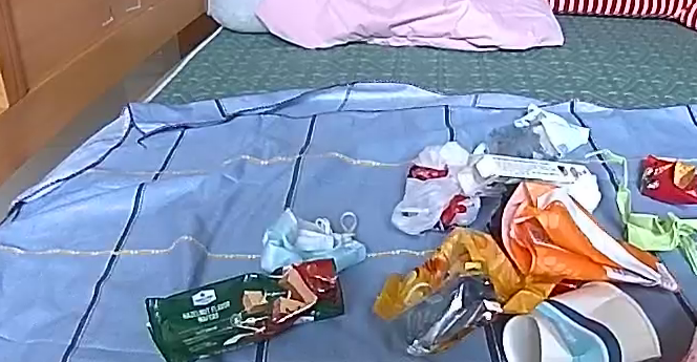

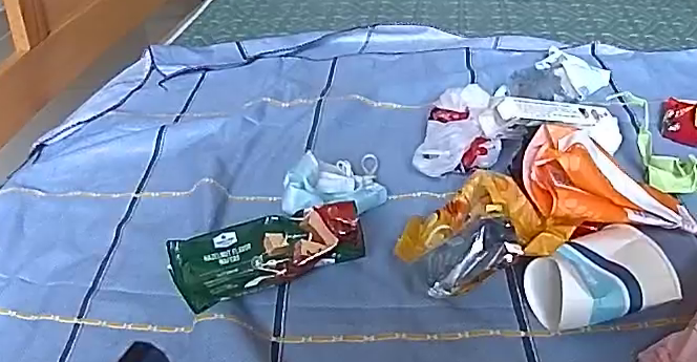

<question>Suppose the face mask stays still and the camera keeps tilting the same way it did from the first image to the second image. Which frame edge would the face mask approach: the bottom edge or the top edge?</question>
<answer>the top edge</answer>
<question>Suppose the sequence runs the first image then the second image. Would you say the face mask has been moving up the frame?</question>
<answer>yes</answer>
